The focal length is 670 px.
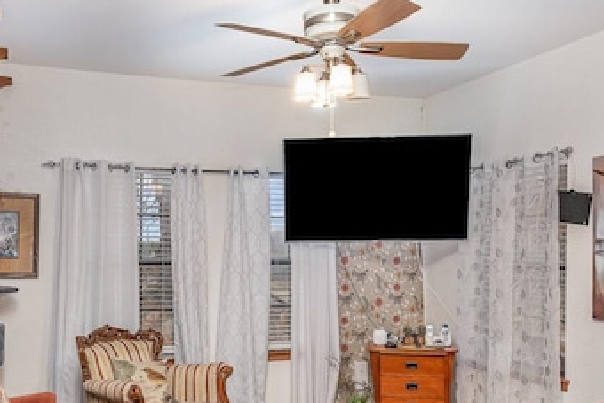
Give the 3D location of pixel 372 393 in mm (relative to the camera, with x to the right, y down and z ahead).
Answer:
(576, 1599, 5552)

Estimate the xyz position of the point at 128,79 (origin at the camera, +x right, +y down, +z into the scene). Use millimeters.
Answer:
(-1311, -918, 5056)

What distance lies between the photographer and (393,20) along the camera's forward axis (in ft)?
9.35

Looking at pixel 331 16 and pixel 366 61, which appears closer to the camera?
pixel 331 16

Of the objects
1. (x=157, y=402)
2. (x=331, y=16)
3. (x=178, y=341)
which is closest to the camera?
(x=331, y=16)

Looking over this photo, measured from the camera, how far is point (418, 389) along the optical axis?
17.0 feet

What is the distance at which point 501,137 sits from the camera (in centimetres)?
514

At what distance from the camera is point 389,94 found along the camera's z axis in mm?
5898

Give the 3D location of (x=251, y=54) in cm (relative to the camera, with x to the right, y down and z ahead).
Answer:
(-35, -97, 457)

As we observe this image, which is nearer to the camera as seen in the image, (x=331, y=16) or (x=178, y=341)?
(x=331, y=16)

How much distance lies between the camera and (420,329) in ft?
17.8

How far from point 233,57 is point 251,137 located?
90 cm

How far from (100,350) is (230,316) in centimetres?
112

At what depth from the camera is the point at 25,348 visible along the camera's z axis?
15.0ft

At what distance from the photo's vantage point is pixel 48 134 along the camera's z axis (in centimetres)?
477

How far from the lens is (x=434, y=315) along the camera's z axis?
5.75 m

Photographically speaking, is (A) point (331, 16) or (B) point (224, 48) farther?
(B) point (224, 48)

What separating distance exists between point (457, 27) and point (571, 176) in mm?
1221

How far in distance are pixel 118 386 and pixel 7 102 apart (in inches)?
88.3

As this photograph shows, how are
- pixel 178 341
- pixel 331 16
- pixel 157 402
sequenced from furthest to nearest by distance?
1. pixel 178 341
2. pixel 157 402
3. pixel 331 16

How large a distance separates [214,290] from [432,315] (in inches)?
74.9

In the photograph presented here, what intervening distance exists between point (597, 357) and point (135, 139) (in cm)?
346

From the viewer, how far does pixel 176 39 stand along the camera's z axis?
4.25 metres
